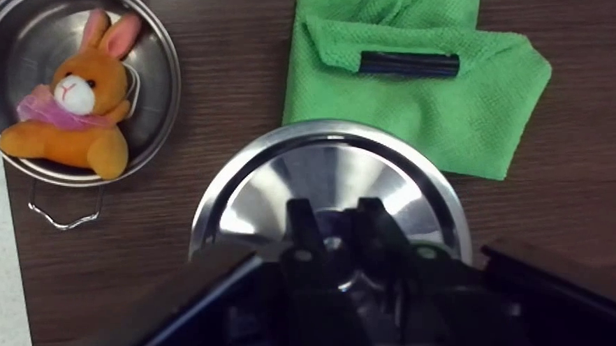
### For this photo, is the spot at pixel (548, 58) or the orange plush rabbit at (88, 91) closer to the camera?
the orange plush rabbit at (88, 91)

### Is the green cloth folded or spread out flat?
Partly folded over

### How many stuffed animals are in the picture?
There is one stuffed animal.

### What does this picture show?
A dark gripper reaches over a round, shiny metal lid on a brown wooden surface, with an orange toy rabbit in a metal pot and a green cloth with a black object on it nearby.

